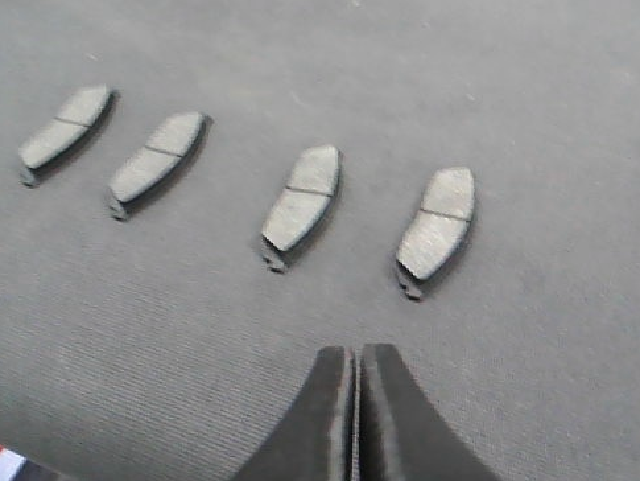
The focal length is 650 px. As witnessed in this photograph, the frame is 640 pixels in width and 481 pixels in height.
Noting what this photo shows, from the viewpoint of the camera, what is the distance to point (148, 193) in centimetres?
47.6

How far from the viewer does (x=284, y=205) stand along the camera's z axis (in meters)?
0.448

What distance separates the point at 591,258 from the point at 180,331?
25.8 centimetres

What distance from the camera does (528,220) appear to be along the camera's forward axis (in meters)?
0.426

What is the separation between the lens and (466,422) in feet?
1.132

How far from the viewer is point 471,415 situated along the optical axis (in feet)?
1.139

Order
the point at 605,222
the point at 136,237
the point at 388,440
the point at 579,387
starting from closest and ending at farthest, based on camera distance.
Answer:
the point at 388,440 → the point at 579,387 → the point at 605,222 → the point at 136,237

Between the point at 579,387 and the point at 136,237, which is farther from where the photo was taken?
the point at 136,237

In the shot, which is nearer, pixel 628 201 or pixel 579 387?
pixel 579 387

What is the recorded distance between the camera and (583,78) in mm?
514

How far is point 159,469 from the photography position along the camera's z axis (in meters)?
0.356

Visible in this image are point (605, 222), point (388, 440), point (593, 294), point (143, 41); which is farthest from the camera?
point (143, 41)

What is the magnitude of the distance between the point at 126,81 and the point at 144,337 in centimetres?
26.9

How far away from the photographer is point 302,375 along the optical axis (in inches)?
14.78

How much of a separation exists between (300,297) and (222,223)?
87mm

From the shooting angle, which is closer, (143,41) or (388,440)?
(388,440)

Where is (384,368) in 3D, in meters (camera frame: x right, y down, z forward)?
(0.011, 0.022, 0.111)

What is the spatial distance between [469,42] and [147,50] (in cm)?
28.9

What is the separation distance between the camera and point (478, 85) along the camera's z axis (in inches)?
20.55

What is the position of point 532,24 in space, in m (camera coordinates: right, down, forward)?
(0.188, -0.191, 0.569)

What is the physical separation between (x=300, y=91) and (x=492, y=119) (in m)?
0.159

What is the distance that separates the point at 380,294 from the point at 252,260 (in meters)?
0.089

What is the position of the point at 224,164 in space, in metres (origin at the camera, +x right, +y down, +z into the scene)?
(-0.071, -0.057, 0.496)
